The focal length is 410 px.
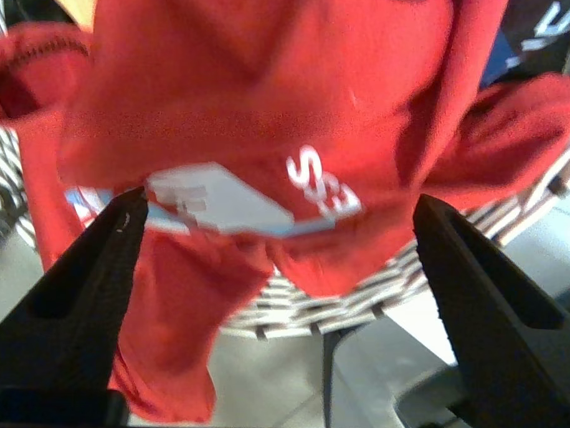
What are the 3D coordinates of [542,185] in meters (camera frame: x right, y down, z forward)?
(0.132, -0.015, 0.223)

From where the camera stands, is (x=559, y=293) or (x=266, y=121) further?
(x=559, y=293)

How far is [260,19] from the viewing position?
12.4 cm

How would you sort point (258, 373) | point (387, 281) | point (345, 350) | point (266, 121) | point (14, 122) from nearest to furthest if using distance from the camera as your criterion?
point (266, 121)
point (14, 122)
point (387, 281)
point (345, 350)
point (258, 373)

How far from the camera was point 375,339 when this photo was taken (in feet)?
1.254

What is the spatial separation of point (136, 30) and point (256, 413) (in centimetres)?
74.2

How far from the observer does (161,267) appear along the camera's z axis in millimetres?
228

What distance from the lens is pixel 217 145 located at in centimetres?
13.7

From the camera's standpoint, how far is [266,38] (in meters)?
0.125

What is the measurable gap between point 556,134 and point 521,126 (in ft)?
0.045

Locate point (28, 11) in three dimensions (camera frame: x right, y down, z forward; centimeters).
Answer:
(-13.9, -11.0, 21.0)

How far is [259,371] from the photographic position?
0.698 metres

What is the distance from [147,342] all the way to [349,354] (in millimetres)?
221

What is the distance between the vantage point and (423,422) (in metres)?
0.429

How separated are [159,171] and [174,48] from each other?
42 mm

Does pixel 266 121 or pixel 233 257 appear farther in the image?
pixel 233 257

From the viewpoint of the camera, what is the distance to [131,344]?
22.8 cm
